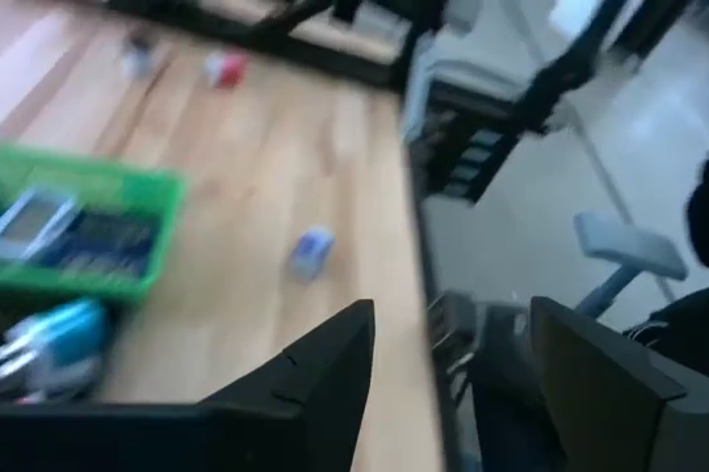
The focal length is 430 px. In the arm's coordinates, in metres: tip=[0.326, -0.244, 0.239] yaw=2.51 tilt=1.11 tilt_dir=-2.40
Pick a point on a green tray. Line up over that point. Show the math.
Green tray: pixel (113, 188)
Where the gripper would land: below the image
Error right in the image ≈ -0.190 m
Error up in the image ≈ 0.202 m
Image right, in the arm's axes = (cos(yaw), sin(yaw)) = (cos(2.51), sin(2.51)) = (-0.807, 0.590)
Image up, in the arm's axes = (-sin(yaw), cos(yaw)) = (-0.590, -0.807)
Move = error right · image right + error up · image up = -0.190 · (-0.807, 0.590) + 0.202 · (-0.590, -0.807) = (0.034, -0.275) m
New position = tip + move = (0.326, -0.244) + (0.034, -0.275) = (0.360, -0.519) m
Length of the move = √(0.034² + (-0.275)²) = 0.277 m
Lined up before moving (within 0.02 m)? 0.277 ≥ 0.02, so no
